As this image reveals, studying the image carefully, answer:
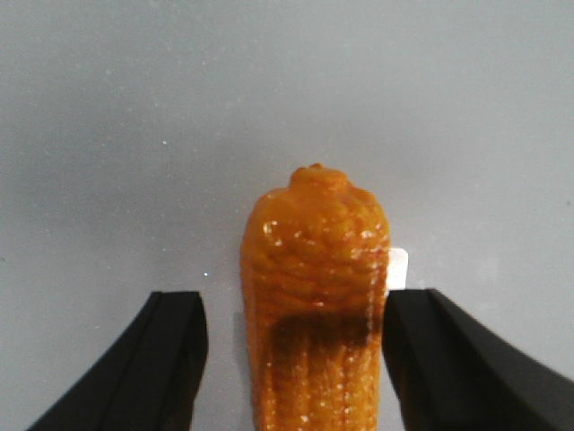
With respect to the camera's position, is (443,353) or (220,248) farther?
(220,248)

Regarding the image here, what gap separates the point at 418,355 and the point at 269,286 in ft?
0.144

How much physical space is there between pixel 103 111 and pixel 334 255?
96mm

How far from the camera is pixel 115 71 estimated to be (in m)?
0.152

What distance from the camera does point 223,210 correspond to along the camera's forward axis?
0.522 feet

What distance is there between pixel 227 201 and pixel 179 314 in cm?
6.5

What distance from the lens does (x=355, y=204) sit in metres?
0.121

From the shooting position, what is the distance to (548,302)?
0.166 meters

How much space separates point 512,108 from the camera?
15.5 cm

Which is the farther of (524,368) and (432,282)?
(432,282)

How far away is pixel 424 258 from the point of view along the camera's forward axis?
16.3cm

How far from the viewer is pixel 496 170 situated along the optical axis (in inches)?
6.23

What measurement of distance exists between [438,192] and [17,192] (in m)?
0.150

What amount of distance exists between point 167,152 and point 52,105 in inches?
1.64

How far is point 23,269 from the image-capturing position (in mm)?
162

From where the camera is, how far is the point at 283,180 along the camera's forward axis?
6.21 inches

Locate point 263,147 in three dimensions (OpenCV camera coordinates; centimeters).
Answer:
(-0.7, -2.0, 15.6)

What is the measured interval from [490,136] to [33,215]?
6.46 inches

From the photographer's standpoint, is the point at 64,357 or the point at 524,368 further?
the point at 64,357

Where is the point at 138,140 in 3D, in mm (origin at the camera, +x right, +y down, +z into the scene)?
(-51, -23, 155)

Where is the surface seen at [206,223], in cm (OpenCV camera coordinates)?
(-2.8, 0.7, 16.0)
